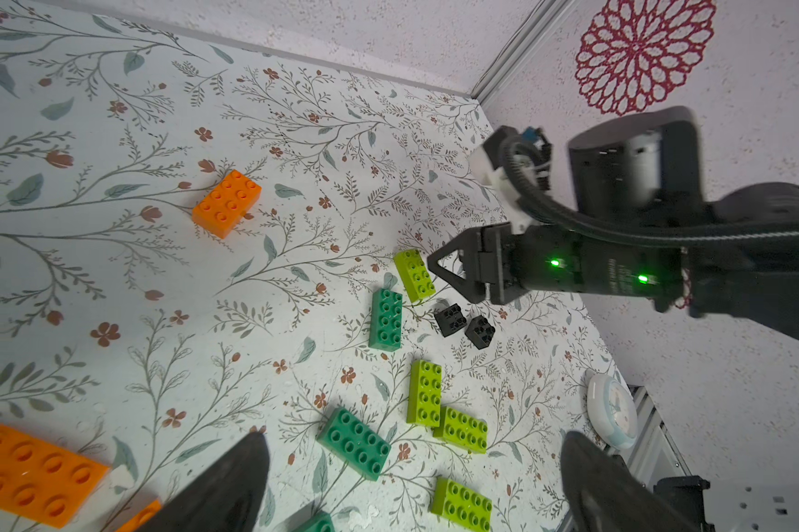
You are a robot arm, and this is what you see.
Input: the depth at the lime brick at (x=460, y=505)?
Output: Somewhere near 31.9 cm.
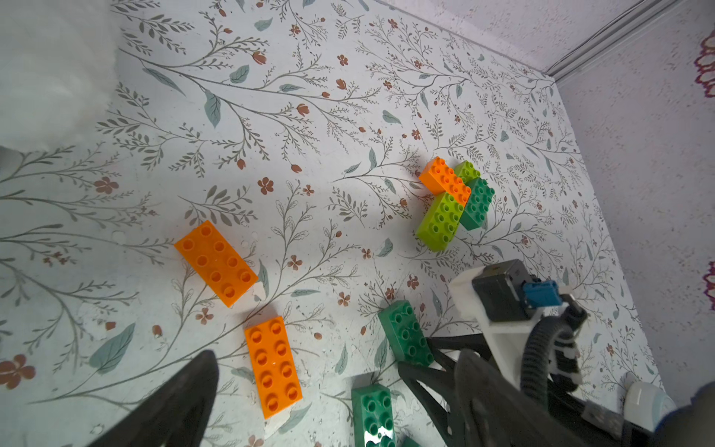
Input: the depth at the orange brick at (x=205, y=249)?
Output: Somewhere near 20.2 cm.
